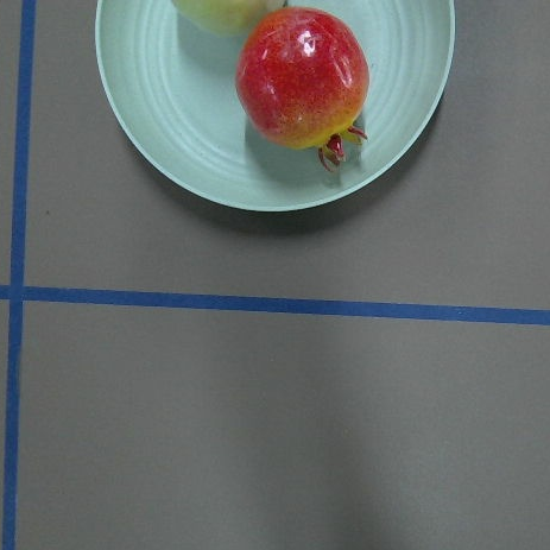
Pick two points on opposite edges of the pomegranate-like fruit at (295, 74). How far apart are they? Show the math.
Physical span ≈ 7.5 cm
Edge pixels: (243, 48), (361, 108)
Span in pixels = sqrt((361 - 243)^2 + (108 - 48)^2) = 132 px
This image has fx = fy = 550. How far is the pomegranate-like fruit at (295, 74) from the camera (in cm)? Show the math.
Distance from the camera = focal length * physical span / span in pixels = 550 * 7.5 / 132 = 31.2 cm
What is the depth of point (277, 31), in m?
0.31
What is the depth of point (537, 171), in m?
0.37
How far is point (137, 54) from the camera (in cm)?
36.2
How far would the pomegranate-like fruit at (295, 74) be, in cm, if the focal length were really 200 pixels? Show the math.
Distance from the camera = focal length * physical span / span in pixels = 200 * 7.5 / 132 = 11.4 cm
